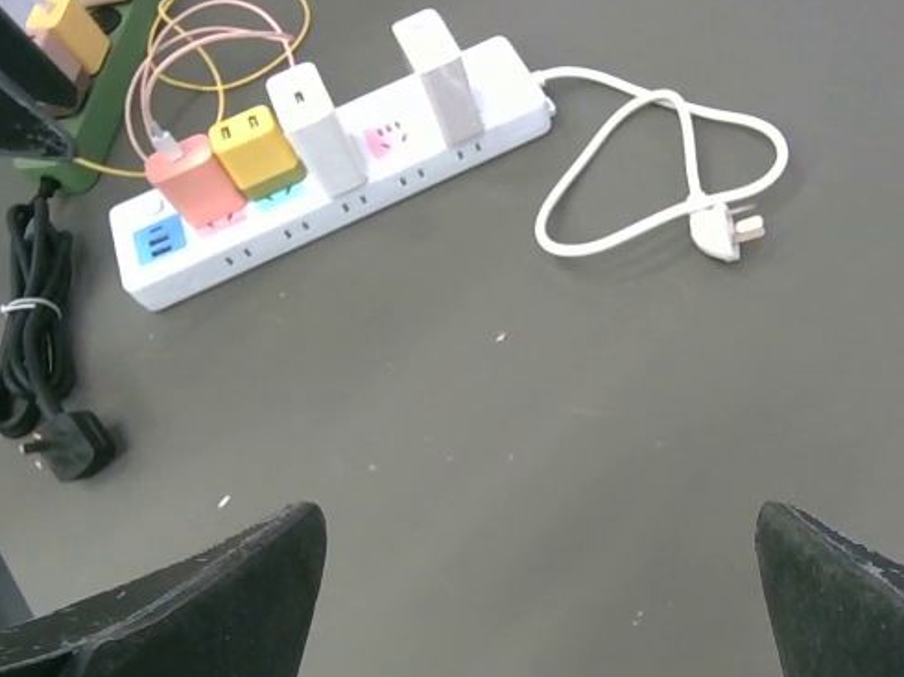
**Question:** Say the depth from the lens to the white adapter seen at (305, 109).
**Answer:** 418 millimetres

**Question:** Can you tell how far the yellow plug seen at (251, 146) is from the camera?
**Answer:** 436 millimetres

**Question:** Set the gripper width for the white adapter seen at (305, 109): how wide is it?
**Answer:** 30 millimetres

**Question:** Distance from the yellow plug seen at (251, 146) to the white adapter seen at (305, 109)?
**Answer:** 45 millimetres

